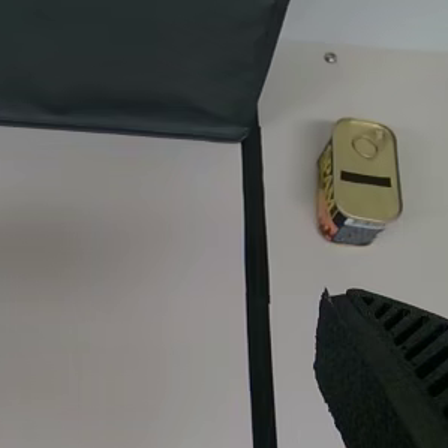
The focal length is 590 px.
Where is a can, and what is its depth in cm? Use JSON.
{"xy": [358, 180], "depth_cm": 47.8}
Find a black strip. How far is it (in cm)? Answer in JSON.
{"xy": [255, 225], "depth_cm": 50.5}
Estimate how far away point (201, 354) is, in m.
0.452
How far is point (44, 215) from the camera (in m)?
0.496
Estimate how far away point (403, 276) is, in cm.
49.5
